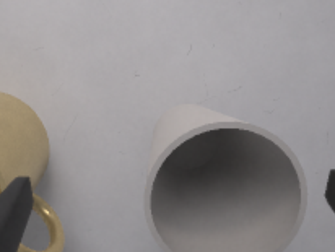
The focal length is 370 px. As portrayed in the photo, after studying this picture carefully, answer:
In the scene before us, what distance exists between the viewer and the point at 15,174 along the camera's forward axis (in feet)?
0.64

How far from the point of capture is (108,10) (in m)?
0.26

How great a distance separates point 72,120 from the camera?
0.27 metres

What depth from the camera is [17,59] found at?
0.26 metres

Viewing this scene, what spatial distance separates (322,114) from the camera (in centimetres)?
29.2

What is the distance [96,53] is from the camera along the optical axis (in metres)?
0.26

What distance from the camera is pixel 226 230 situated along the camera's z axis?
0.693 feet

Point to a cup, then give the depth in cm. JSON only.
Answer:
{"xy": [221, 192], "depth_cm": 24.4}

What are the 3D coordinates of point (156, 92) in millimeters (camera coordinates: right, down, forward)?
(-8, -26, 275)

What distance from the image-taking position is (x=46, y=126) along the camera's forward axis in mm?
272
